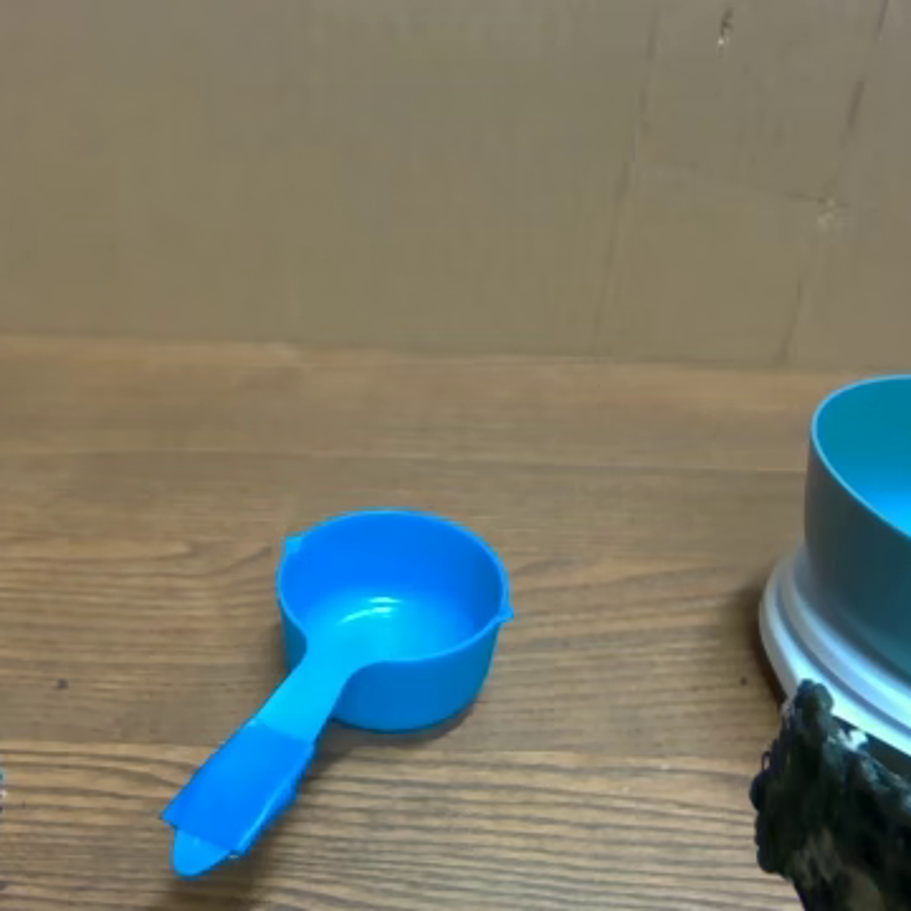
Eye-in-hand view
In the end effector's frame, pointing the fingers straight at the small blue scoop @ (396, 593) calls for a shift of 0.1 centimetres to the right and 13.5 centimetres down.
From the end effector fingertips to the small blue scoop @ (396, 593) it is 25.8 centimetres.
